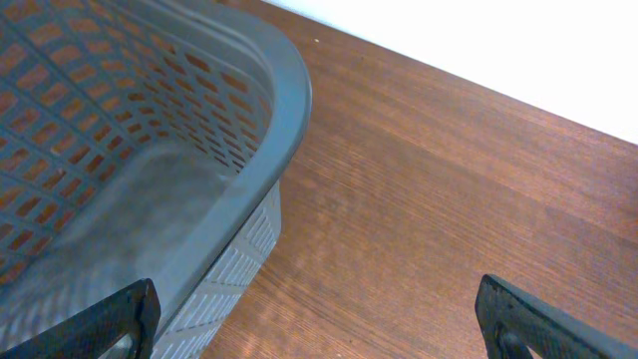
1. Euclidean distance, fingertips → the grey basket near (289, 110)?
10.0 centimeters.
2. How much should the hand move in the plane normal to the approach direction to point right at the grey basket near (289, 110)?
1.5 centimeters to the left and 3.2 centimeters up.
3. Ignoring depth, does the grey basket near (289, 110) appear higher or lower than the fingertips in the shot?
Higher.
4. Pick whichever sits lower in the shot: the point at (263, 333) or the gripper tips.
The point at (263, 333).
